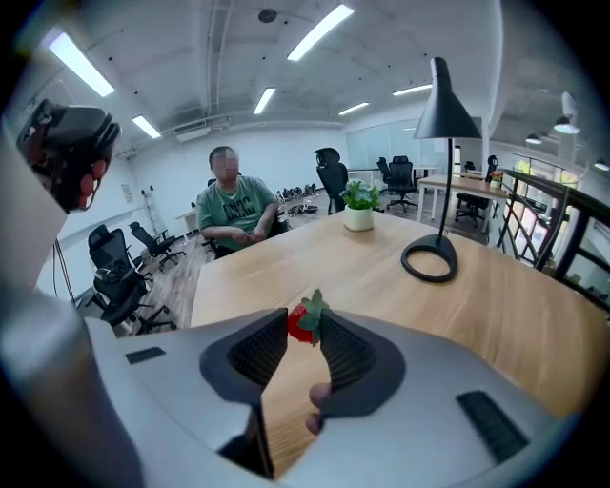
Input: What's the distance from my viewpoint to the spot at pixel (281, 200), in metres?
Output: About 5.102 metres from the camera.
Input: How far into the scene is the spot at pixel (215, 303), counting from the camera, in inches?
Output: 12.0 inches.
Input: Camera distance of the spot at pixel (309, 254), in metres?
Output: I'd say 0.437 metres.
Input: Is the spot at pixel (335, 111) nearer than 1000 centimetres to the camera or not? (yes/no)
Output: Yes.
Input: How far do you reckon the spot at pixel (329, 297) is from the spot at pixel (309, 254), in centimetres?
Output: Around 17.9 centimetres.
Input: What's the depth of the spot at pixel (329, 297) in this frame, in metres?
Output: Approximately 0.279 metres.
